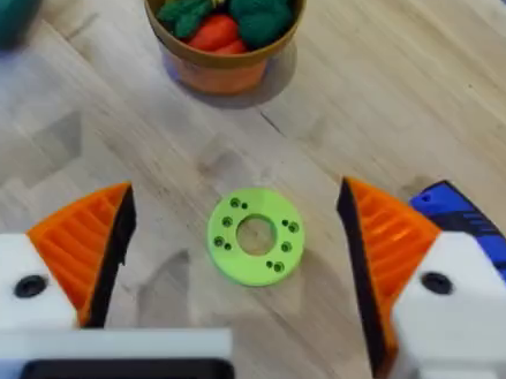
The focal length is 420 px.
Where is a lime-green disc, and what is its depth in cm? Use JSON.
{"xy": [256, 236], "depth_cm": 39.0}
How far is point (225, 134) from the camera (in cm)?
42.3
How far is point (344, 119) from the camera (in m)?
0.437
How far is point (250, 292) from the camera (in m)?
0.379
